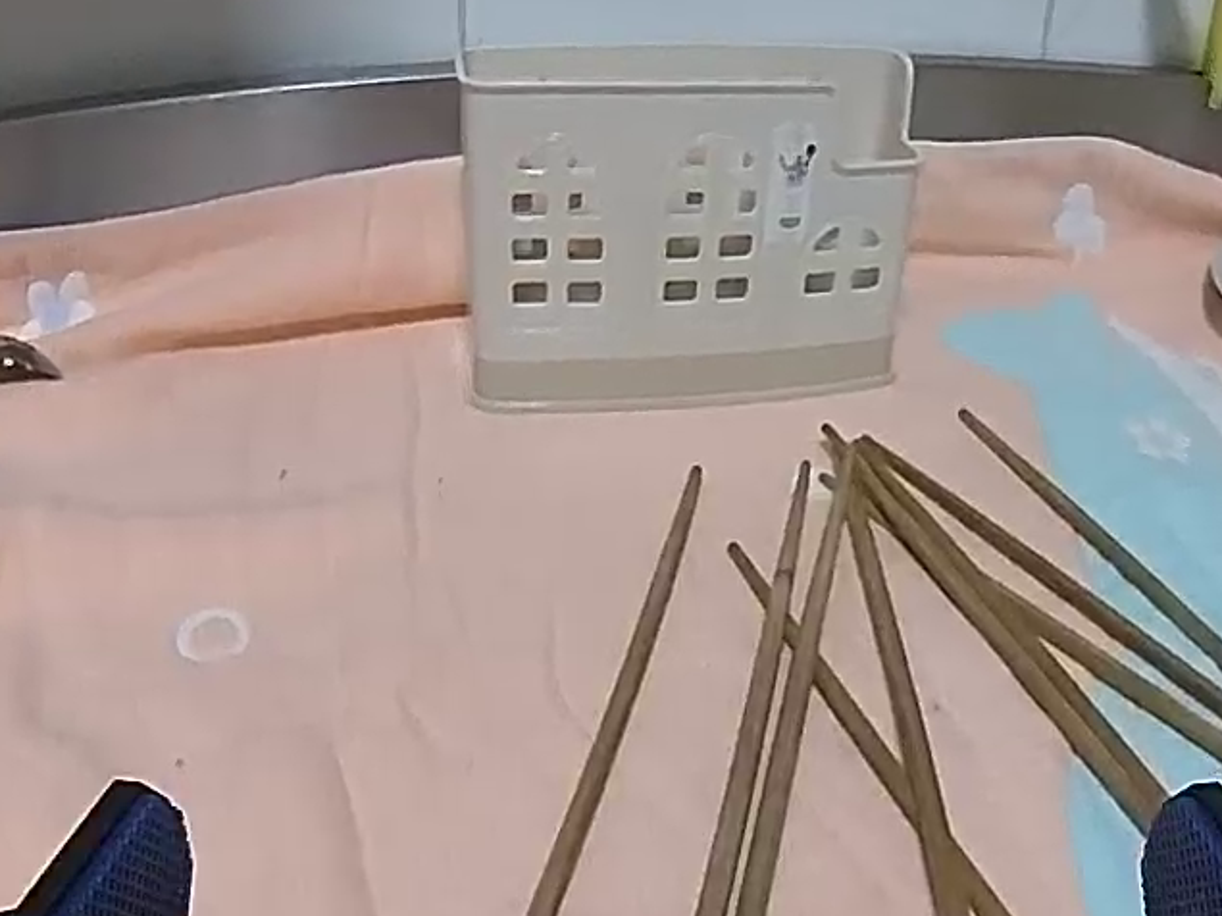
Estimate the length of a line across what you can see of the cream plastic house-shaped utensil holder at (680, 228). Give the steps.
Real size ≈ 18.7 cm
Opposite edges: (467, 231), (909, 221)
Size in pixels = sqrt((909 - 467)^2 + (231 - 221)^2) = 442 px
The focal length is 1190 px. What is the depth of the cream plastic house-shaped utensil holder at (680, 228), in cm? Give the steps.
Depth = focal length * real size / size in pixels = 1190 * 18.7 / 442 = 50.3 cm
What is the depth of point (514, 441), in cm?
48.0
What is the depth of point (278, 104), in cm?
52.4
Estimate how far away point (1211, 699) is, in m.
0.361
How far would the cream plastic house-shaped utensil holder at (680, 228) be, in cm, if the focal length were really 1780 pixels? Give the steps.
Depth = focal length * real size / size in pixels = 1780 * 18.7 / 442 = 75.3 cm
